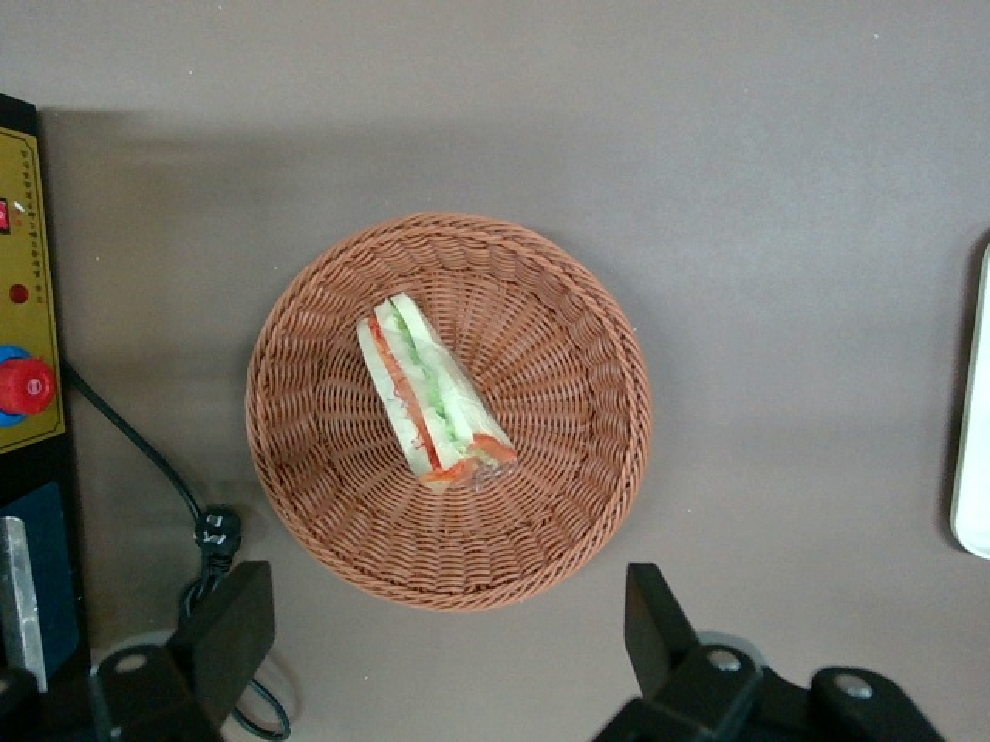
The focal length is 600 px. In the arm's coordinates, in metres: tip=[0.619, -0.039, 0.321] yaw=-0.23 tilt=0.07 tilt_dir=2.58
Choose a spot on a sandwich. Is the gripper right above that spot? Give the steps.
Sandwich: at (430, 393)
Going straight down, the gripper lands at: (506, 391)
Error right in the picture: about -0.045 m
Error up in the picture: about 0.011 m
Picture right, in the arm's axes = (cos(yaw), sin(yaw)) = (cos(-0.23), sin(-0.23)) = (0.974, -0.228)
Picture up, in the arm's axes = (-sin(yaw), cos(yaw)) = (0.228, 0.974)
Move = error right * picture right + error up * picture up = -0.045 * (0.974, -0.228) + 0.011 * (0.228, 0.974) = (-0.041, 0.021) m
New position = tip + move = (0.619, -0.039) + (-0.041, 0.021) = (0.578, -0.018) m
Length of the move = sqrt((-0.041)^2 + 0.021^2) = 0.046 m
Lined up (within 0.02 m)? 0.046 >= 0.02, so no
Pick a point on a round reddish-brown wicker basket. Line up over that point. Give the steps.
Round reddish-brown wicker basket: at (605, 496)
Going straight down, the gripper lands at: (506, 391)
Error right in the picture: about 0.072 m
Error up in the picture: about -0.076 m
Picture right, in the arm's axes = (cos(yaw), sin(yaw)) = (cos(-0.23), sin(-0.23)) = (0.974, -0.228)
Picture up, in the arm's axes = (-sin(yaw), cos(yaw)) = (0.228, 0.974)
Move = error right * picture right + error up * picture up = 0.072 * (0.974, -0.228) + (-0.076) * (0.228, 0.974) = (0.053, -0.090) m
New position = tip + move = (0.619, -0.039) + (0.053, -0.090) = (0.672, -0.129) m
Length of the move = sqrt(0.053^2 + (-0.090)^2) = 0.104 m
Already lined up (within 0.02 m)? 0.104 >= 0.02, so no
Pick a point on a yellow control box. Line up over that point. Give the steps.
Yellow control box: at (25, 308)
Going straight down, the gripper lands at: (506, 391)
Error right in the picture: about -0.353 m
Error up in the picture: about 0.068 m
Picture right, in the arm's axes = (cos(yaw), sin(yaw)) = (cos(-0.23), sin(-0.23)) = (0.974, -0.228)
Picture up, in the arm's axes = (-sin(yaw), cos(yaw)) = (0.228, 0.974)
Move = error right * picture right + error up * picture up = -0.353 * (0.974, -0.228) + 0.068 * (0.228, 0.974) = (-0.328, 0.147) m
New position = tip + move = (0.619, -0.039) + (-0.328, 0.147) = (0.291, 0.108) m
Length of the move = sqrt((-0.328)^2 + 0.147^2) = 0.359 m
Already lined up (within 0.02 m)? 0.359 >= 0.02, so no
